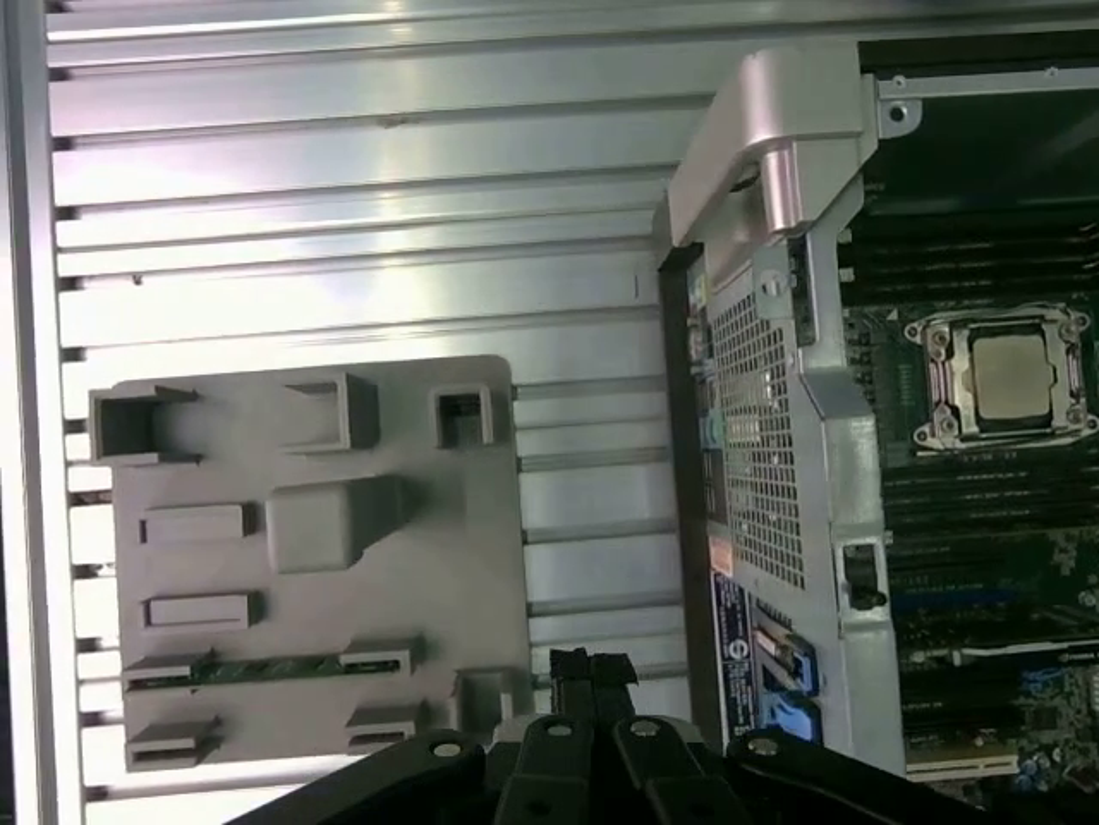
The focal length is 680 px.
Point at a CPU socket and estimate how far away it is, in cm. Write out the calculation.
Location: (1005, 373)
Opposite edges: (930, 384), (1082, 371)
Apparent span = sqrt((1082 - 930)**2 + (384 - 371)**2) = 153 px
Actual span ~ 8.3 cm
Depth = focal length * actual span / apparent span = 680 * 8.3 / 153 = 36.9 cm
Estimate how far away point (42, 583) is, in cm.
36.9
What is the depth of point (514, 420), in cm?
37.5
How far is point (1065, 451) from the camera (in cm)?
36.1
